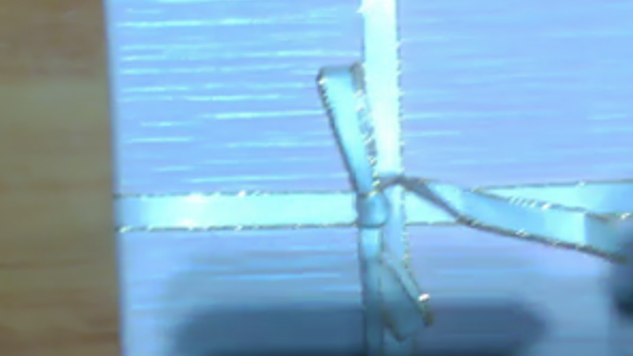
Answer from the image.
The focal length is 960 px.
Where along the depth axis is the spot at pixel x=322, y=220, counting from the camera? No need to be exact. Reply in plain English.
Relative to the camera, the spot at pixel x=322, y=220 sits at a depth of 25 cm.
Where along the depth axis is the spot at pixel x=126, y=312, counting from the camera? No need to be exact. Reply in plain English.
Relative to the camera, the spot at pixel x=126, y=312 sits at a depth of 25 cm.
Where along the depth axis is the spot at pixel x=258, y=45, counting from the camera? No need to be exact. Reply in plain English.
Relative to the camera, the spot at pixel x=258, y=45 sits at a depth of 25 cm.
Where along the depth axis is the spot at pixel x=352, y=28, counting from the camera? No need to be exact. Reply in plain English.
Relative to the camera, the spot at pixel x=352, y=28 sits at a depth of 25 cm.
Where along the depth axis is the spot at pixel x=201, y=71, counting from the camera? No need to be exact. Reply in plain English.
Relative to the camera, the spot at pixel x=201, y=71 sits at a depth of 25 cm.
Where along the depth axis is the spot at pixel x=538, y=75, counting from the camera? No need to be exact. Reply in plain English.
Relative to the camera, the spot at pixel x=538, y=75 sits at a depth of 26 cm.
